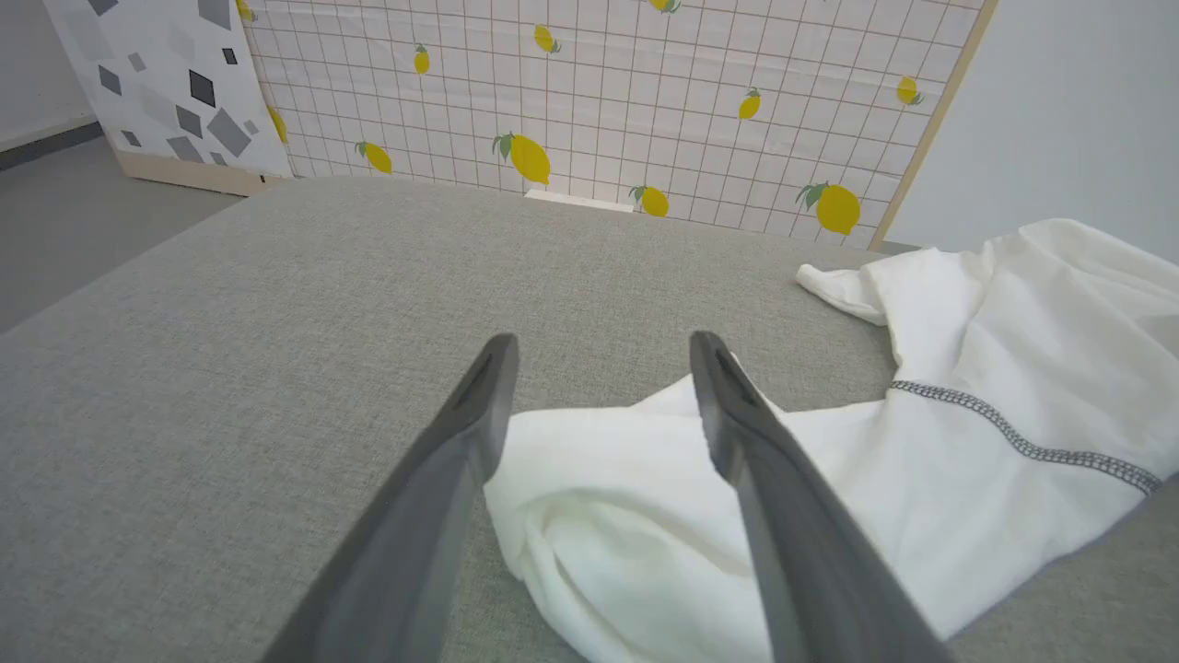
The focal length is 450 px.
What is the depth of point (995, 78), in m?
0.805
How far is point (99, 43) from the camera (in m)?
0.933
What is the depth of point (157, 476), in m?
0.177
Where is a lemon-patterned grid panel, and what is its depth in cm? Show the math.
Position in the image: (590, 93)
Edges: (285, 123), (929, 123)
Apparent span = 929 - 285 = 644 px
Physical span ≈ 124.8 cm
Distance = focal length * physical span / apparent span = 450 * 124.8 / 644 = 87.2 cm
